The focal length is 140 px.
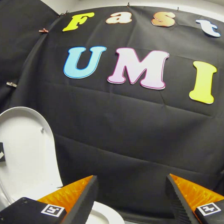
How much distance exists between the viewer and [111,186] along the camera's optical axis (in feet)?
2.396

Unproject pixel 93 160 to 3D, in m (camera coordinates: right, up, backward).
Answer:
(-0.120, -0.336, -0.790)

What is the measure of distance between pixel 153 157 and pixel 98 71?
723mm

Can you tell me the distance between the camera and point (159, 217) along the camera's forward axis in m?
0.588

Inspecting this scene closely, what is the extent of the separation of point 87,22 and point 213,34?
121.6cm

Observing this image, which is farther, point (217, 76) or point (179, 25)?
point (179, 25)

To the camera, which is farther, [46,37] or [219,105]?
[46,37]

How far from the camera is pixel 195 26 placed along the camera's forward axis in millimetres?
825

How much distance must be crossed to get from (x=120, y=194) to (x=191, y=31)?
1516mm

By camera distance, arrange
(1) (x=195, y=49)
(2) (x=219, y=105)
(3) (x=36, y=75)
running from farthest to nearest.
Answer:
(3) (x=36, y=75) → (1) (x=195, y=49) → (2) (x=219, y=105)

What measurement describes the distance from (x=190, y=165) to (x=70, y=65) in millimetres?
1157

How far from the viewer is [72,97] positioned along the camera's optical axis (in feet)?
3.048

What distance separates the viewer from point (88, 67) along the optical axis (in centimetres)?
94.9

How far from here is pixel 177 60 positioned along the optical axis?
0.800 m

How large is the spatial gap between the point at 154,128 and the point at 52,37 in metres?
1.515

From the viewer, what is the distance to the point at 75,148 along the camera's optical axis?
84.3 centimetres

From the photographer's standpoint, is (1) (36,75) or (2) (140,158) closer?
(2) (140,158)

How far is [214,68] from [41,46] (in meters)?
1.692

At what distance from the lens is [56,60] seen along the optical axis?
1082 mm

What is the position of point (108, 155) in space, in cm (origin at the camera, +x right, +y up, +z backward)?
(-2.9, -28.8, -77.3)

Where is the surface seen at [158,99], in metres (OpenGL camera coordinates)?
(0.266, 0.086, -0.763)

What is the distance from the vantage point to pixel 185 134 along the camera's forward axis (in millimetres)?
677

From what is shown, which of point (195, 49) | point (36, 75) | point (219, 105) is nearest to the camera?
point (219, 105)
